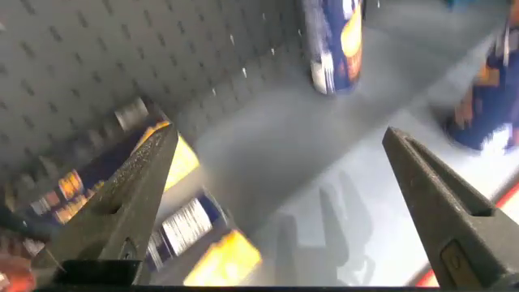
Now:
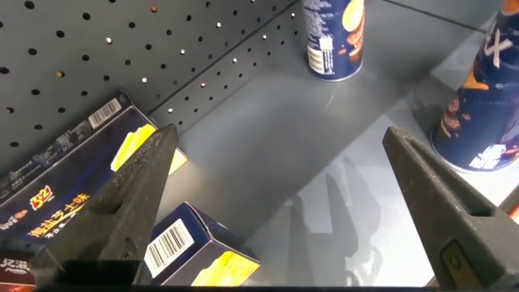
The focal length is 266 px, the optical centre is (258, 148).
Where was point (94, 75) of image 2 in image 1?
[126, 80]
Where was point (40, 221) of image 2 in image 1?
[67, 206]
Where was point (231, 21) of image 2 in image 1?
[245, 40]
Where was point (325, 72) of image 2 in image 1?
[326, 86]
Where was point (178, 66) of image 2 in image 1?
[196, 77]
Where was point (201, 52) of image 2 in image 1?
[217, 65]
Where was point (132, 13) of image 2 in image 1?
[163, 29]
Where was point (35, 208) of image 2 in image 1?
[64, 193]
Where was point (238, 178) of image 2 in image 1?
[245, 179]
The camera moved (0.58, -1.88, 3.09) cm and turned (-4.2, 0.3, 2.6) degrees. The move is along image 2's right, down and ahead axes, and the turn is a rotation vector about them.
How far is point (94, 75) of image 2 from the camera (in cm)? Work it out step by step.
Match in image 1: (126, 80)
Lens distortion: small
Without the rotation = (126, 80) rotated by (4.2, -0.3, -2.6) degrees = (118, 65)
Disparity in x = 118 − 94 = 24 px
Pixels from centre = 118 − 258 = -140 px
Depth = (focal length × move right − pixels from centre × move ahead) ÷ disparity = (266 × 0.58 − (-140) × 3.09) ÷ 24 = (154.28 − (-432.6)) ÷ 24 = 586.88 ÷ 24 = 24.5 cm
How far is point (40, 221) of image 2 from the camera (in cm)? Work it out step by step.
Match in image 1: (67, 206)
Lens distortion: small
Without the rotation = (67, 206) rotated by (4.2, -0.3, -2.6) degrees = (70, 195)
Disparity in x = 70 − 40 = 30 px
Pixels from centre = 70 − 258 = -188 px
Depth = (focal length × move right − pixels from centre × move ahead) ÷ disparity = (266 × 0.58 − (-188) × 3.09) ÷ 30 = (154.28 − (-580.92)) ÷ 30 = 735.2 ÷ 30 = 24.5 cm
